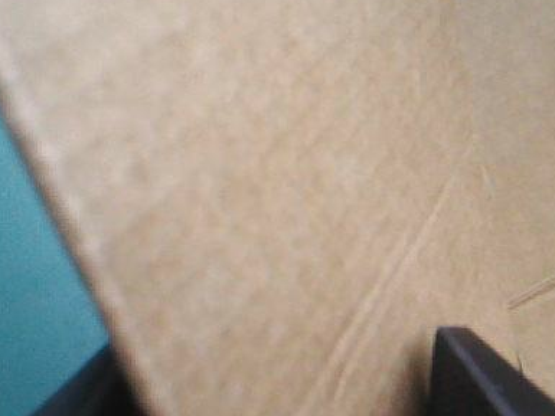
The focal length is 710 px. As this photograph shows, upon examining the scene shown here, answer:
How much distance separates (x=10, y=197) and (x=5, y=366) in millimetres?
93

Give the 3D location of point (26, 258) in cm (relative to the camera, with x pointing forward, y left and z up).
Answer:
(39.5, 13.8, -2.8)

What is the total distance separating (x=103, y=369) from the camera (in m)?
0.103

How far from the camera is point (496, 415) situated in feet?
0.291

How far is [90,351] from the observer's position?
1.253 ft

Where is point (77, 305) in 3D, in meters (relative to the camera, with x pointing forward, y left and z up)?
(0.389, 0.109, -0.053)

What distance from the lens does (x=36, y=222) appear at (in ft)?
1.318

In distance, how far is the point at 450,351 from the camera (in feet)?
0.351

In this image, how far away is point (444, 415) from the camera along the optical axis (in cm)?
10.9

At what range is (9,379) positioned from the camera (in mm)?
375

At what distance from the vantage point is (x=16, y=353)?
1.244 feet

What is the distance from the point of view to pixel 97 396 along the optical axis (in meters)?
0.095

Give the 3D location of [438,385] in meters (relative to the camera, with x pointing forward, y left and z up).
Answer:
(0.112, -0.025, -0.028)
